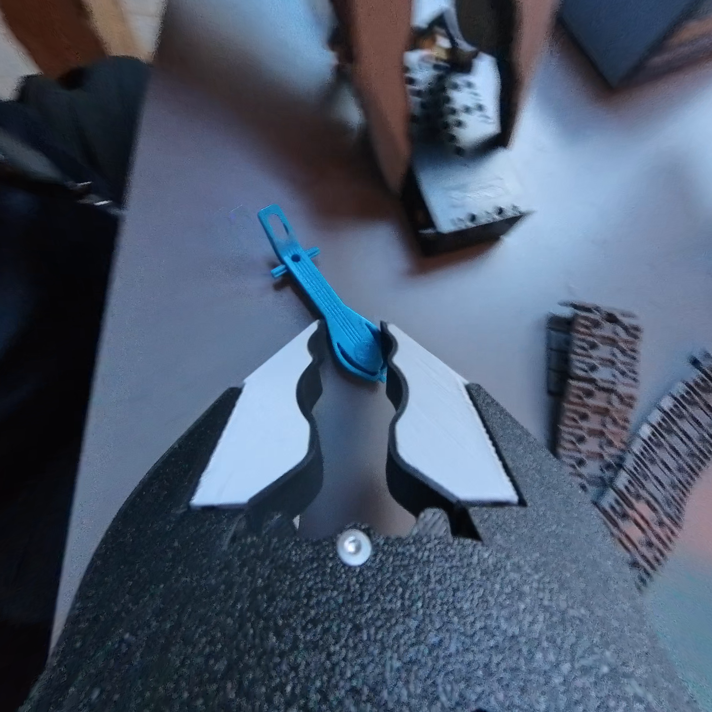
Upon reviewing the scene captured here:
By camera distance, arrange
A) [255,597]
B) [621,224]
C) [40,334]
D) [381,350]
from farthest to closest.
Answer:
[621,224] > [40,334] > [381,350] > [255,597]

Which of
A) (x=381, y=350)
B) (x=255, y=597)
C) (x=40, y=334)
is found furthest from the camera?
(x=40, y=334)

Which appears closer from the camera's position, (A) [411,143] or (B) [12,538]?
(A) [411,143]

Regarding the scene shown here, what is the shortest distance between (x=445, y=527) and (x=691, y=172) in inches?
12.65

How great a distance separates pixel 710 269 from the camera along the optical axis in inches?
7.83

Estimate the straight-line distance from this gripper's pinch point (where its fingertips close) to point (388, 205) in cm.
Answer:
8.1

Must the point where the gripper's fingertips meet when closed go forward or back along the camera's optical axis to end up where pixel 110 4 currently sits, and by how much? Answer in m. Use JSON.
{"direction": "forward", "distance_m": 0.493}

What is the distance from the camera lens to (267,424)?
81mm

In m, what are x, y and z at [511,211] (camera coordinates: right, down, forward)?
(0.082, -0.076, 0.157)

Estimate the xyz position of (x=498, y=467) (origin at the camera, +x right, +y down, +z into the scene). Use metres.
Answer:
(0.033, 0.026, 0.070)

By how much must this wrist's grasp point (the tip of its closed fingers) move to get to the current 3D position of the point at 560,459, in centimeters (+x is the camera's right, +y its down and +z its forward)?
(10.2, 6.5, -0.5)

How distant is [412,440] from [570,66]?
315 millimetres

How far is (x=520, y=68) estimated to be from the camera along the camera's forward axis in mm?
136

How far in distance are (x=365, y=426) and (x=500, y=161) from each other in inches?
6.35

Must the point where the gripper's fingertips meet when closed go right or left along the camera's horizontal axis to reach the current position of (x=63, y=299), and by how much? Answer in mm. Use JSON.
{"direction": "left", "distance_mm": 174}

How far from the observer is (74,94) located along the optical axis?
0.271 metres

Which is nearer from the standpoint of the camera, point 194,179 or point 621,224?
point 194,179

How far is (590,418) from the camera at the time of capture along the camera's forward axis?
152 millimetres

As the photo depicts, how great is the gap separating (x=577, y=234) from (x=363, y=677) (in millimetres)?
239

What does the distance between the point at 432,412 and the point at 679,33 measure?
0.306m

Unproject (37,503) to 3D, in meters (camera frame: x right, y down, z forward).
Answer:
(-0.203, 0.094, 0.191)

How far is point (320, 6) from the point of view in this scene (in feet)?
0.667

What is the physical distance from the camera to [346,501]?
0.139m

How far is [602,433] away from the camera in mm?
154

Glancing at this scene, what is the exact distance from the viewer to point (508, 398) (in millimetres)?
161

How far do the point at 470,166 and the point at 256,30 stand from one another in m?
0.168
